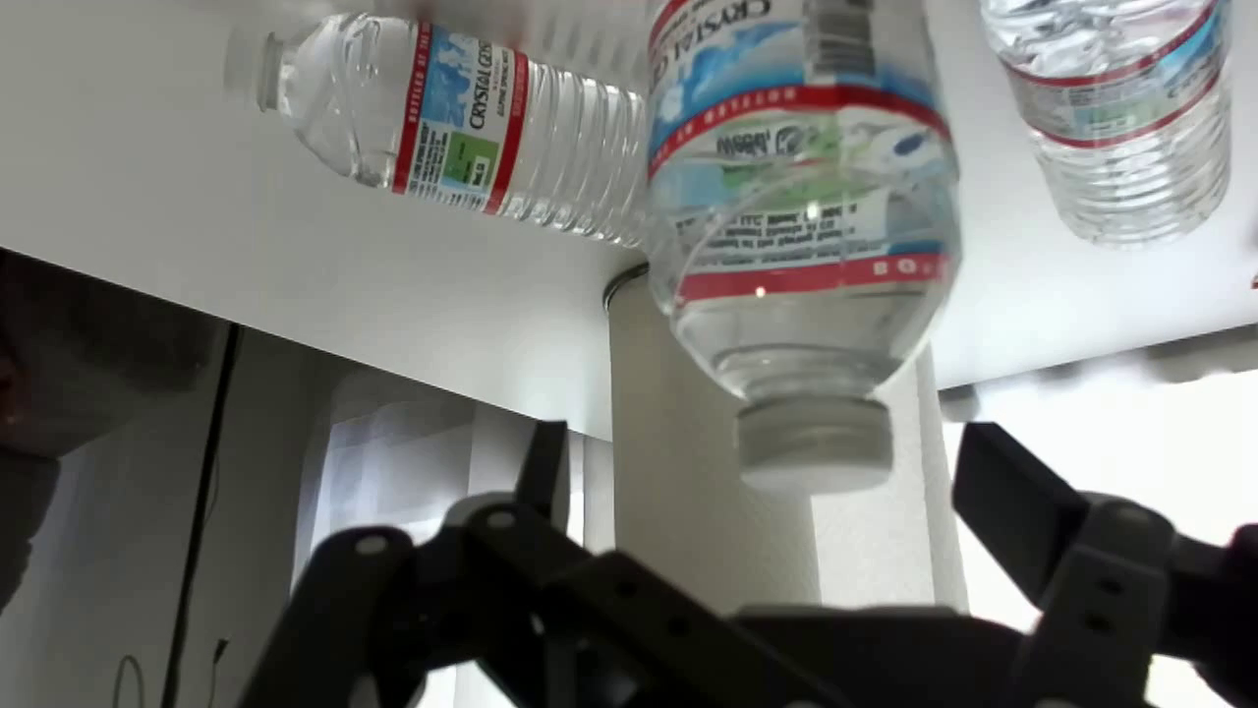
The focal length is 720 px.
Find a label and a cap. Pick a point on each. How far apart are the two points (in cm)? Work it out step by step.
Label: at (469, 75), depth ≈ 25.9 cm
Cap: at (256, 50), depth ≈ 25.0 cm
Difference across the image ≈ 7.2 cm
Depth difference = 25.9 - 25.0 = 0.9 cm
Total distance = √(difference across the image² + depth difference²) = √(7.2² + 0.9²) = 7.3 cm
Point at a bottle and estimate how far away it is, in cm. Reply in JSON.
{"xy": [1115, 60], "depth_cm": 20.9}
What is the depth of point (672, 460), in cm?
41.6
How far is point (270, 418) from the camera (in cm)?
134.8
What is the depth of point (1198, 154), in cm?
25.1
